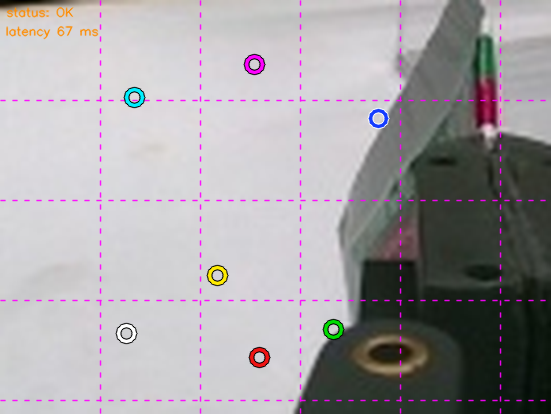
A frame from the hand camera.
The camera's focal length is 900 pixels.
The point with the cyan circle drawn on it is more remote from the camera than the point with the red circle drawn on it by 10.7 cm.
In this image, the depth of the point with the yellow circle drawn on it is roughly 28.2 cm.
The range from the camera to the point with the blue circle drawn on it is 35.4 cm.
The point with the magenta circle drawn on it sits 38.6 cm from the camera.
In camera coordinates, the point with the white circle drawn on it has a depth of 26.3 cm.
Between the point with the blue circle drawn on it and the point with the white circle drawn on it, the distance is 14.2 cm.
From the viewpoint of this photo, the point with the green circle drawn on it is 26.4 cm away.
